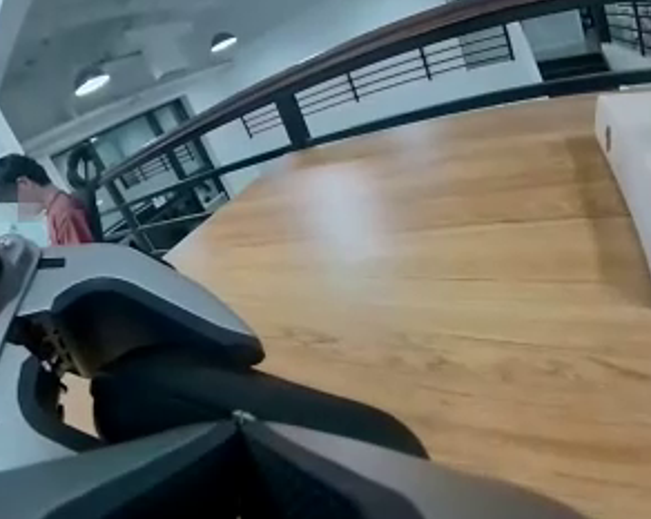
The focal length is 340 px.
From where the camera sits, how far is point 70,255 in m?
0.124

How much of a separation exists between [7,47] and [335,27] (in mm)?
4756

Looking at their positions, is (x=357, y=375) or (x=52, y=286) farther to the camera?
(x=357, y=375)

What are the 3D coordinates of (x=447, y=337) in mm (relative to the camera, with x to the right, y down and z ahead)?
(89, 56, 246)

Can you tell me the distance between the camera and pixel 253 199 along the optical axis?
0.679 metres

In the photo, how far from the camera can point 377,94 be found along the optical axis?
5.451m

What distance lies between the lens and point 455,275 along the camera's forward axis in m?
0.298

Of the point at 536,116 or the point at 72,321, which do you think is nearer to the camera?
the point at 72,321

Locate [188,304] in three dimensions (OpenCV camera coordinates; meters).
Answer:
(-0.059, 0.020, 0.137)

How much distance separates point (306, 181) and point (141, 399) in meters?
0.578

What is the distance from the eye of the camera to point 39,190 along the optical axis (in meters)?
0.907

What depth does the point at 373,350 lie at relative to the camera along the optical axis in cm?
25.6

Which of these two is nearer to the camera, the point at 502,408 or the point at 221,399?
the point at 221,399

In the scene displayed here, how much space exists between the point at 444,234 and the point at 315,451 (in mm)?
306

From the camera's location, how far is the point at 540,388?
19.0 centimetres

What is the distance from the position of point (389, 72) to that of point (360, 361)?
5922 millimetres

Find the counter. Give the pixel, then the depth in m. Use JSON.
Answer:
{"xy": [525, 324], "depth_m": 0.232}

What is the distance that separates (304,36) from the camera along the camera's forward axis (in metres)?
5.044
